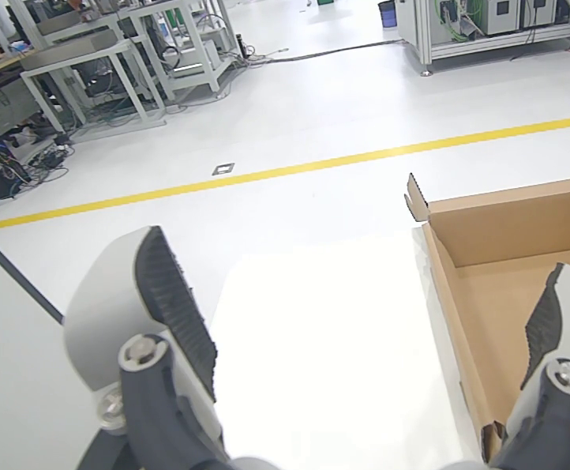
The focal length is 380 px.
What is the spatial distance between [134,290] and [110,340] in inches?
0.48

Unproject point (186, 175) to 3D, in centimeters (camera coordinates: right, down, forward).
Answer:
(-59.2, -36.0, 245.5)

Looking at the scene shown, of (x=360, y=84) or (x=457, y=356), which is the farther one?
(x=360, y=84)

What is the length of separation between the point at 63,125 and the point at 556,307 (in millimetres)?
4281

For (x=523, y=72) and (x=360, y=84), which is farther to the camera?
(x=360, y=84)

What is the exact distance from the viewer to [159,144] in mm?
2999

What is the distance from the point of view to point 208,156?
2.605m

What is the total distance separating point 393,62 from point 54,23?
2.993 meters

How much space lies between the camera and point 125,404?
79 millimetres

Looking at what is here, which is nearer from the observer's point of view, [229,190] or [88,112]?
[229,190]

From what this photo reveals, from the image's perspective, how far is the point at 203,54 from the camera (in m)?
3.446

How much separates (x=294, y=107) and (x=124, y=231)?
4.960 feet

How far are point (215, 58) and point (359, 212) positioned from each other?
2.720 m

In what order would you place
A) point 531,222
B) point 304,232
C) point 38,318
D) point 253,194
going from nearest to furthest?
point 531,222 < point 38,318 < point 304,232 < point 253,194

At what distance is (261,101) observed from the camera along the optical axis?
3.148 meters

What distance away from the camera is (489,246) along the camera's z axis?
37.0 centimetres

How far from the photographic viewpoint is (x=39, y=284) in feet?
6.292

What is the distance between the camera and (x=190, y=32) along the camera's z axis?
3.365m

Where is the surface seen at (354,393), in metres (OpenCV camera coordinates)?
(0.059, 0.137, 0.316)

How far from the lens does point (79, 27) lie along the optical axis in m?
3.486

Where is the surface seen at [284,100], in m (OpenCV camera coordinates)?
(-0.001, -1.056, 3.046)

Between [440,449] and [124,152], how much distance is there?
3.190 meters

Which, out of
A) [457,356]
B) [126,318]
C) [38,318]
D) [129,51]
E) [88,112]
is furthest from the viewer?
[88,112]
